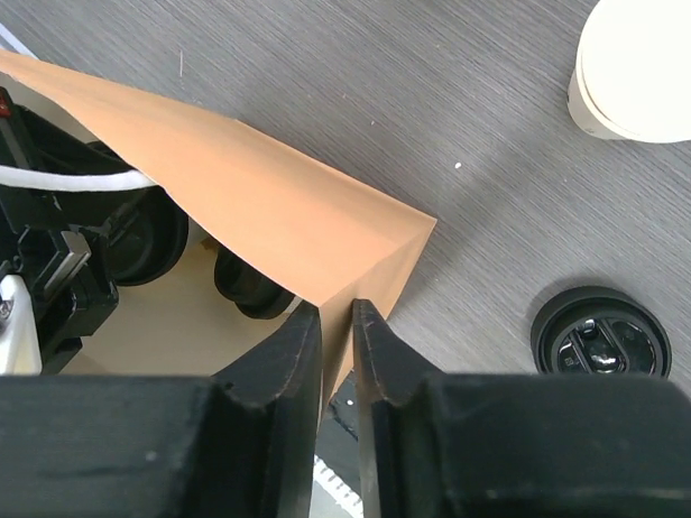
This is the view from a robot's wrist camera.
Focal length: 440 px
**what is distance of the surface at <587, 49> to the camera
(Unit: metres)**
Approximately 0.212 metres.

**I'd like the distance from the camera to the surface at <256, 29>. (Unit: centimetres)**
Maybe 39.1 centimetres.

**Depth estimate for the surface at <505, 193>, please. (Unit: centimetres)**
I'd say 35.0 centimetres.

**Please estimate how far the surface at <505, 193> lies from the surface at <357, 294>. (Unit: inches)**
Just about 9.8 inches.

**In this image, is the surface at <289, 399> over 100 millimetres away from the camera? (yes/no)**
No

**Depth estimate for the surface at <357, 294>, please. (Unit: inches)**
Maybe 5.6 inches.

